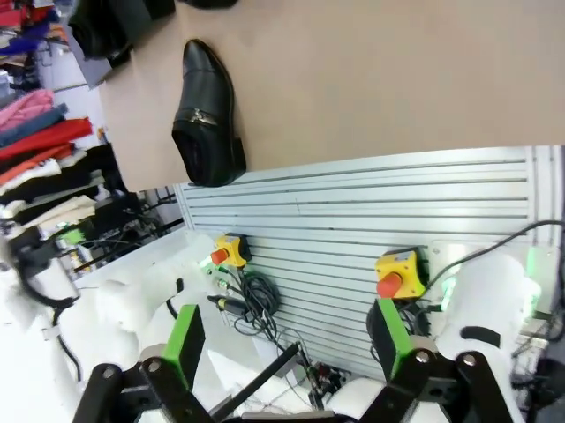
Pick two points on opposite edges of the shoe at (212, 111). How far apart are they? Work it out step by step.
True size: about 10.0 cm
Edge pixels: (174, 118), (233, 108)
Size in pixels = sqrt((233 - 174)^2 + (118 - 108)^2) = 60 px
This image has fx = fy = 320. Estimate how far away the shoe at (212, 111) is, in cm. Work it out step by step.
Depth = focal length * true size / size in pixels = 320 * 10.0 / 60 = 53.3 cm
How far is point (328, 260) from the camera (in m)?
0.724
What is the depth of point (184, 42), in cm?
54.8
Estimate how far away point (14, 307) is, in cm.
47.4
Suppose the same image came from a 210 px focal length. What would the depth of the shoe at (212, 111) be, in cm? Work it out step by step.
Depth = focal length * true size / size in pixels = 210 * 10.0 / 60 = 35.0 cm
